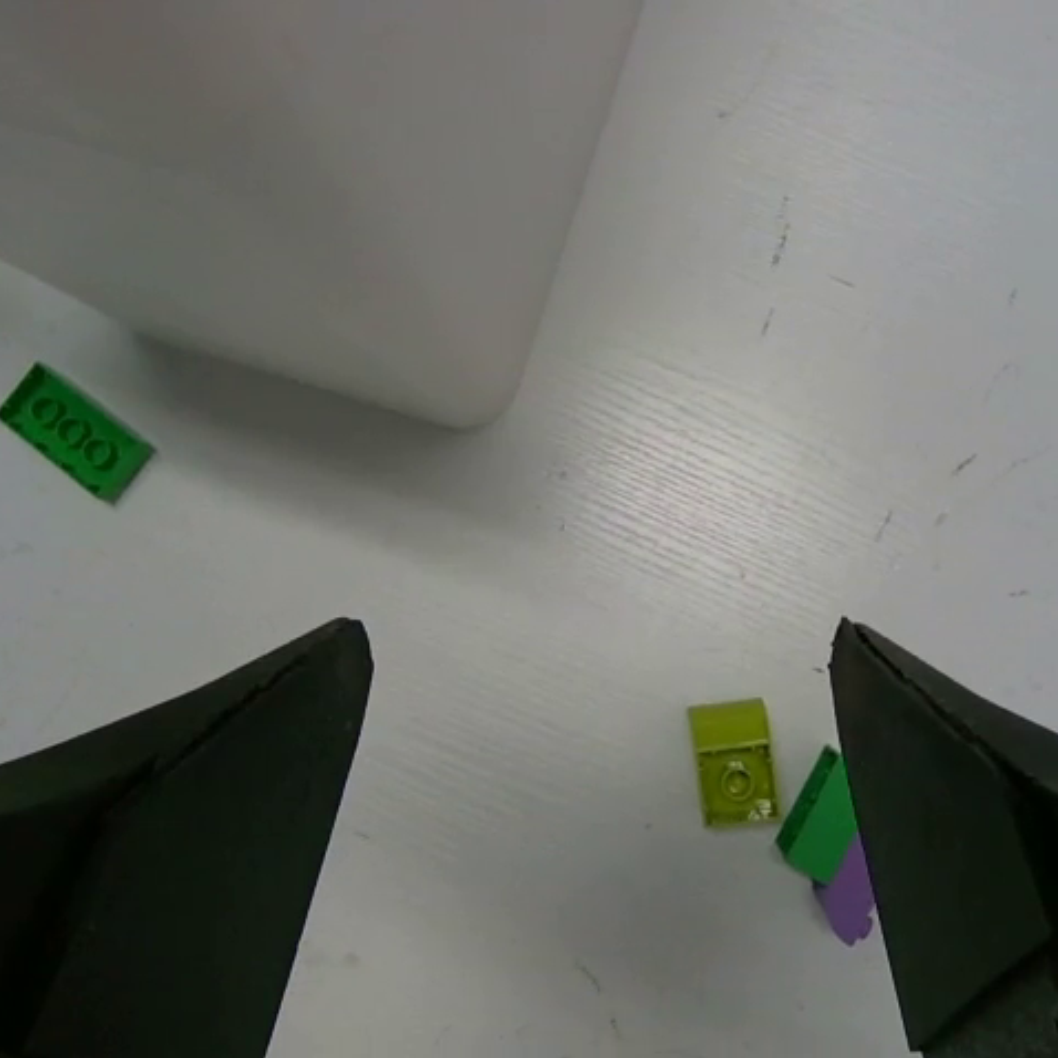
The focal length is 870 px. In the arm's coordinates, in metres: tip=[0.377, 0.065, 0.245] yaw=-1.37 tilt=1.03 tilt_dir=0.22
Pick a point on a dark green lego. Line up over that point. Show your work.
Dark green lego: at (47, 410)
Where the gripper would land: (640, 655)
Gap right in the image ≈ -0.271 m
Gap up in the image ≈ 0.107 m
Image right, in the arm's axes = (cos(yaw), sin(yaw)) = (cos(-1.37), sin(-1.37)) = (0.199, -0.980)
Image up, in the arm's axes = (-sin(yaw), cos(yaw)) = (0.980, 0.199)
Move = gap right · image right + gap up · image up = -0.271 · (0.199, -0.980) + 0.107 · (0.980, 0.199) = (0.051, 0.287) m
New position = tip + move = (0.377, 0.065) + (0.051, 0.287) = (0.428, 0.352) m
Distance to move = √(0.051² + 0.287²) = 0.291 m
Already lined up (within 0.02 m)? 0.291 ≥ 0.02, so no
